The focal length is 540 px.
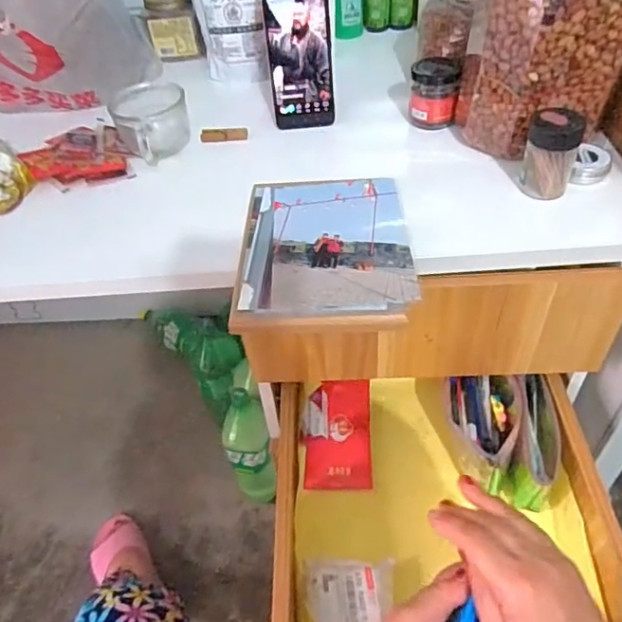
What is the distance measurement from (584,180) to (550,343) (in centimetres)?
17.8

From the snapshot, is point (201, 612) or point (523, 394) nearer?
point (523, 394)

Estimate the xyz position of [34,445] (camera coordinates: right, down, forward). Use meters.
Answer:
(-0.628, 0.302, 1.247)

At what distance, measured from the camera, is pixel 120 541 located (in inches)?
42.06

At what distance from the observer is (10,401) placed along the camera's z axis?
130.4 centimetres

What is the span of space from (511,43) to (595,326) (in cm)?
30.0

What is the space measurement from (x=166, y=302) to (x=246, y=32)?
0.79m

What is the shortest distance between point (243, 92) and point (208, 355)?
0.53 m

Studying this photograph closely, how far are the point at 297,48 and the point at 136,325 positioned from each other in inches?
38.38

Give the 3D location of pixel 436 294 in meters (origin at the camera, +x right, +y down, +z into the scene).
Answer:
(0.126, -0.018, 0.550)

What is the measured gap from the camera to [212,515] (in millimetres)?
1123

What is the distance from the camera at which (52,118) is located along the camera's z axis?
29.93 inches

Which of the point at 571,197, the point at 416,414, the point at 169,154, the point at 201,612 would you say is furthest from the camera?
the point at 201,612

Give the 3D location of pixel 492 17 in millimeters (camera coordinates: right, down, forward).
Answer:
(180, -290, 520)

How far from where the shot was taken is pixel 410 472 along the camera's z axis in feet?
2.28

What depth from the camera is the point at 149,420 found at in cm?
128.2

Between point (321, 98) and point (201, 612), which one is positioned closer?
point (321, 98)

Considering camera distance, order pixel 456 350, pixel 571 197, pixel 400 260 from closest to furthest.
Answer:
pixel 400 260 → pixel 571 197 → pixel 456 350

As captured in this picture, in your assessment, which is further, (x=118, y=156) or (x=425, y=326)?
(x=118, y=156)

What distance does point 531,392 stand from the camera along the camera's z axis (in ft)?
2.33

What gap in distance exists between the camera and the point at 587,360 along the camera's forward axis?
0.62m

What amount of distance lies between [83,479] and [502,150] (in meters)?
1.07

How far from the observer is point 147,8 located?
2.781 ft
